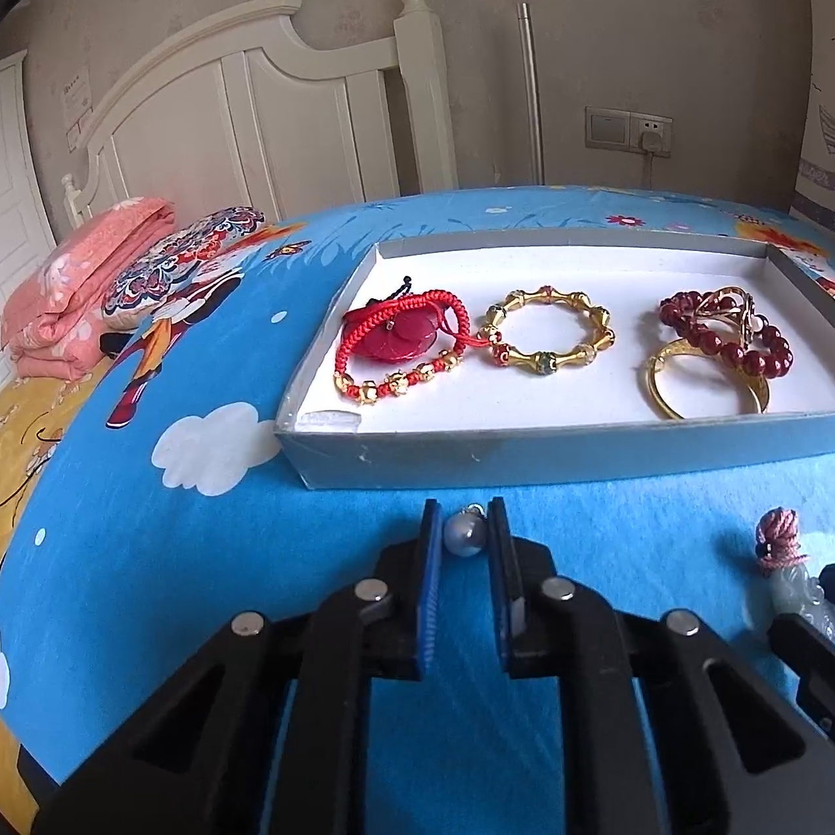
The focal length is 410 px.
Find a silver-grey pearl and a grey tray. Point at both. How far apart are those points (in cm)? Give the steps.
Silver-grey pearl: at (464, 531), depth ≈ 11.7 cm
Grey tray: at (598, 451), depth ≈ 12.6 cm
Offset across the image ≈ 4.9 cm
Depth offset = 12.6 - 11.7 = 0.9 cm
Total distance = √(offset across the image² + depth offset²) = √(4.9² + 0.9²) = 5.0 cm
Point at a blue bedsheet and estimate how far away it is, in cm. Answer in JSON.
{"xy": [138, 506], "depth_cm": 14.9}
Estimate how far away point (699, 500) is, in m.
0.129
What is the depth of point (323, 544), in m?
0.133
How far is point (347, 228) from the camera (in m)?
0.373
